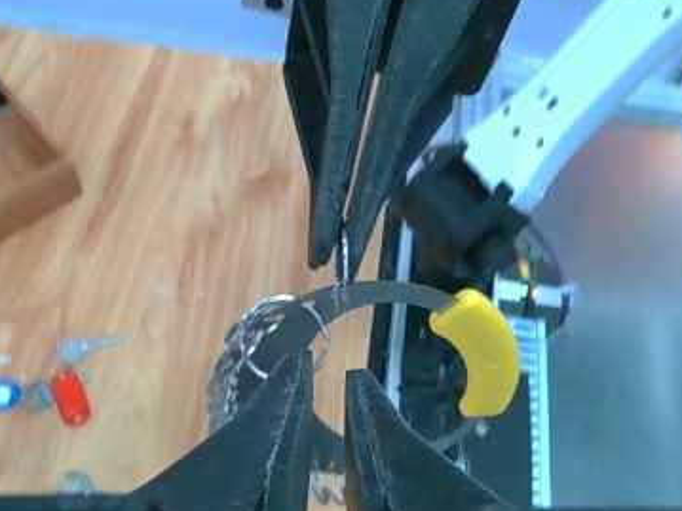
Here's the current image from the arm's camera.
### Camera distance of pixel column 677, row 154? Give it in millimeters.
Approximately 761 millimetres

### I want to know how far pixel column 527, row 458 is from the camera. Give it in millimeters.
Approximately 565 millimetres

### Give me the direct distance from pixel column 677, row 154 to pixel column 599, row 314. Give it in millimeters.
Approximately 225 millimetres

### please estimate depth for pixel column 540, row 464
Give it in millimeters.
Approximately 564 millimetres

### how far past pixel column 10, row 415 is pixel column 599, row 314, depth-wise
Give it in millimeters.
Approximately 91 millimetres

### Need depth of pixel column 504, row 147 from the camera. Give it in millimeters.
Approximately 514 millimetres

